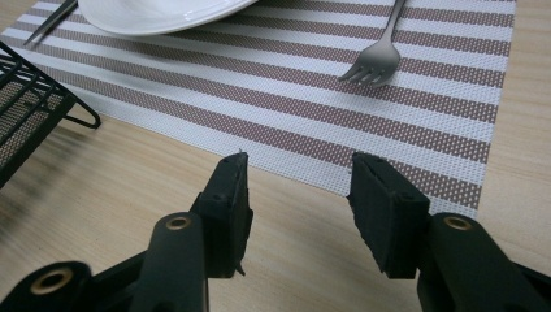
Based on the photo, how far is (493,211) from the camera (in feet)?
0.383

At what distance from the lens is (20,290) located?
0.165 feet

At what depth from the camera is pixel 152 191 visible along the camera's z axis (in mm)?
160

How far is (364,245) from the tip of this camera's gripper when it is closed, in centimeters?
4.5

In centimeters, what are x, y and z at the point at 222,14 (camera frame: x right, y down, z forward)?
(-3.1, -8.3, 16.6)

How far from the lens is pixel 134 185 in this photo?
165 millimetres

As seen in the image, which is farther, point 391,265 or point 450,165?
point 450,165

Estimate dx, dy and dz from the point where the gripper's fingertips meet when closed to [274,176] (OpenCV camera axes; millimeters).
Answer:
(-9, 4, 35)

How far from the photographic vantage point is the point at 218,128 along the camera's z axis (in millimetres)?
171

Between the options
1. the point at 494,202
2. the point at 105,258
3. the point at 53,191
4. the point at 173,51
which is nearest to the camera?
the point at 494,202

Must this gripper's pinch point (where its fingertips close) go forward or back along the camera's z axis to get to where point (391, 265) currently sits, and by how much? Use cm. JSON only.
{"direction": "back", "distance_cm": 3.8}

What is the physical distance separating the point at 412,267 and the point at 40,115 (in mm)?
213

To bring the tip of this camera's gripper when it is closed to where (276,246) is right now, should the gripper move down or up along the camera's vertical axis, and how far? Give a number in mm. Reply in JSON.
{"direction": "down", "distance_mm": 35}

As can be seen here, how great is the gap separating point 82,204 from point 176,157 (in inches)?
2.46

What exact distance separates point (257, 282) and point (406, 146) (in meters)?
0.095

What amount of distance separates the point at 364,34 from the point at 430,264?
6.17 inches

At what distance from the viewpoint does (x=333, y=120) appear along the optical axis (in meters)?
0.155

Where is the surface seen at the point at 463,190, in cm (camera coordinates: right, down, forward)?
(8.2, 1.5, 12.3)

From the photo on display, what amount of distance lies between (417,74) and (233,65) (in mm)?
116

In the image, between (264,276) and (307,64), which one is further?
(307,64)

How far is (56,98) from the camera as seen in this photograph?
0.176m

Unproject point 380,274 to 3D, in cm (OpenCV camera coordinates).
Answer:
(4.3, 4.9, 11.5)

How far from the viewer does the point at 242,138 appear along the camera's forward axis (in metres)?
0.164

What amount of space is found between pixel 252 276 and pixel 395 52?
14.6 cm

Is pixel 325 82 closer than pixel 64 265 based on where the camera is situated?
No

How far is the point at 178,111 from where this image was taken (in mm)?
186

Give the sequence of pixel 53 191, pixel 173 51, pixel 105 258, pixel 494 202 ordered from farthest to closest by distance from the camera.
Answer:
pixel 173 51 → pixel 53 191 → pixel 105 258 → pixel 494 202
